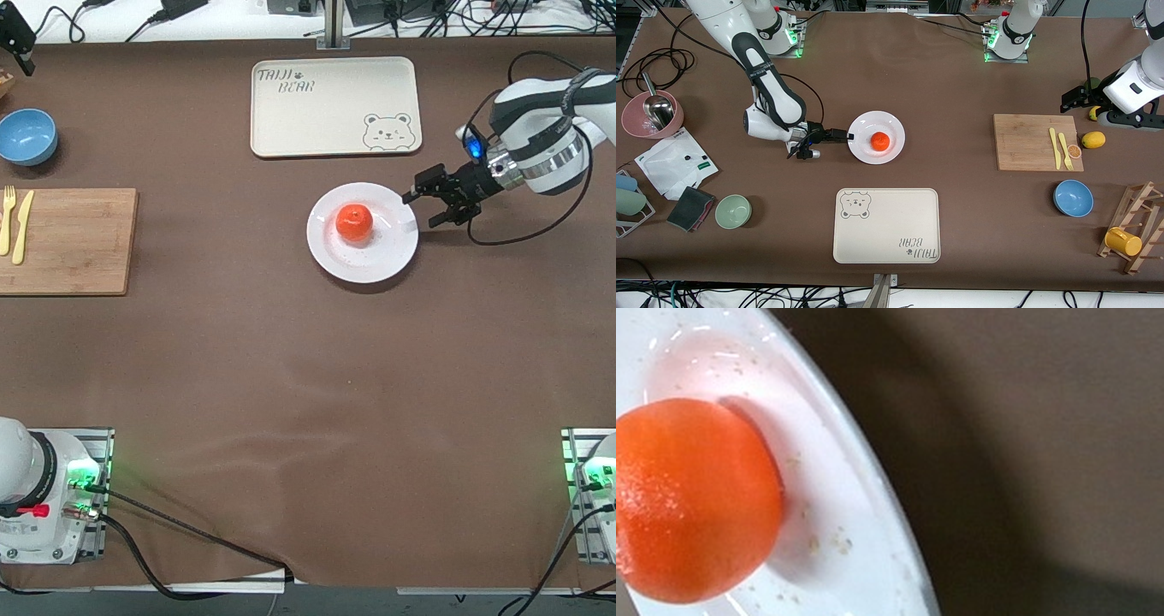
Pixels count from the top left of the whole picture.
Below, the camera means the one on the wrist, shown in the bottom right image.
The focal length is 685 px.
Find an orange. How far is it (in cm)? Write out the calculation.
Position in the image: (685, 496)
Edge pixels: (650, 404), (723, 593)
Span in pixels = sqrt((723 - 650)**2 + (593 - 404)**2) = 203 px
Actual span ~ 7.2 cm
Distance from the camera = focal length * actual span / span in pixels = 685 * 7.2 / 203 = 24.3 cm
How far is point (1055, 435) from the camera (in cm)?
16.8
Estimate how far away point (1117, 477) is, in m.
0.159
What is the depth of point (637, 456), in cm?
22.7
